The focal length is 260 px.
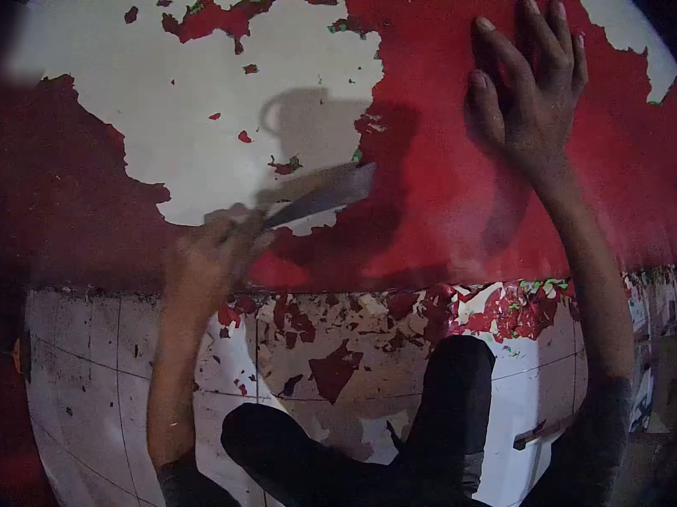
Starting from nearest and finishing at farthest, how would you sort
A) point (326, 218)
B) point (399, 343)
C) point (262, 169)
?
point (262, 169) < point (326, 218) < point (399, 343)

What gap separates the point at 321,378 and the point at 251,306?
0.968ft

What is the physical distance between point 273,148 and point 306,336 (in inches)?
23.79

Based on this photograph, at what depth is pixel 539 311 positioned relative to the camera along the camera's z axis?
726 millimetres

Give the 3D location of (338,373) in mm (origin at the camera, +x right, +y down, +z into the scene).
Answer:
(2, 335, 676)

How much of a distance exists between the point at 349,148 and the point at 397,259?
22.82 inches

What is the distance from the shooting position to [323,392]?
659 mm

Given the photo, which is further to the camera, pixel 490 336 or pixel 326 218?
pixel 490 336

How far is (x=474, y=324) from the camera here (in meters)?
0.709

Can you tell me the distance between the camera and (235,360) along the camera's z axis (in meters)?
0.684

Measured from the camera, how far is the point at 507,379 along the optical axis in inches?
25.78

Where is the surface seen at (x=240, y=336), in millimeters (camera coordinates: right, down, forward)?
(-290, 243, 707)

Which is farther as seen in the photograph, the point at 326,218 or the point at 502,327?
the point at 502,327

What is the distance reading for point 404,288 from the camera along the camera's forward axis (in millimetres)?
762

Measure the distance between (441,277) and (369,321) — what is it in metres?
0.265

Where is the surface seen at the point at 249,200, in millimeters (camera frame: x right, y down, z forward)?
(-100, -61, 279)

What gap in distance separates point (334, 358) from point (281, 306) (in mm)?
214

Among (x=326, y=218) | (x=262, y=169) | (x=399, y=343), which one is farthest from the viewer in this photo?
(x=399, y=343)

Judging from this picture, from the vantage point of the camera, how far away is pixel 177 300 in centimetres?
20.3

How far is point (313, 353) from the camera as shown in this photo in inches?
27.57

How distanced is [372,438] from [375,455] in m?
0.059

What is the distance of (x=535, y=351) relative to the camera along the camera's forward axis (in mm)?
683
